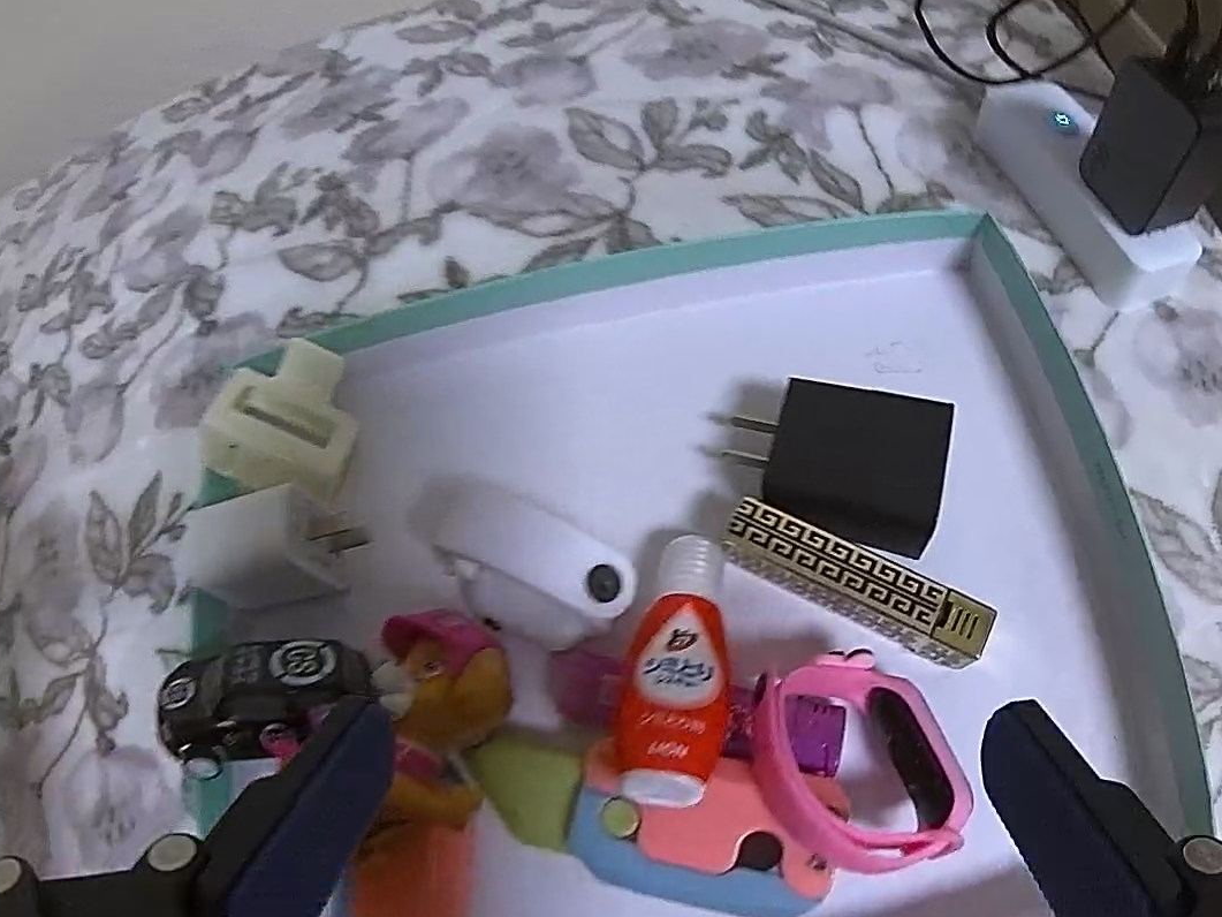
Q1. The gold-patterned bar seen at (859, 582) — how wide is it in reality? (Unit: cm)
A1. 2.0 centimeters

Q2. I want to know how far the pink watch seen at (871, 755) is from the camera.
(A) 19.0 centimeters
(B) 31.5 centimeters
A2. A

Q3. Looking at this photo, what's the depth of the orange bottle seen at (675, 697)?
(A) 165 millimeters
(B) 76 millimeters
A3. A

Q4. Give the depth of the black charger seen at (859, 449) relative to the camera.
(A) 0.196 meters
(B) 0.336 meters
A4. A

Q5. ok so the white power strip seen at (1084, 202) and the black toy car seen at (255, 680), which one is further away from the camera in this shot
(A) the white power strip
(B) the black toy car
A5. A

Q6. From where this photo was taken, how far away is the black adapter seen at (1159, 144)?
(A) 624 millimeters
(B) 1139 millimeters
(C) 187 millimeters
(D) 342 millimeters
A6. C

